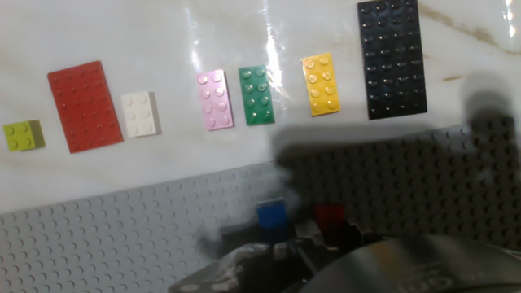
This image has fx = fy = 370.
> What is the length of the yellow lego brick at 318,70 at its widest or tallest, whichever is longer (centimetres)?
3.2 cm
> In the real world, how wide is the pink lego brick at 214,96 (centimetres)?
1.6 cm
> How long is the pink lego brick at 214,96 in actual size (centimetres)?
3.2 cm
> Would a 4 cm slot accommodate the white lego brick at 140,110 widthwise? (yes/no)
yes
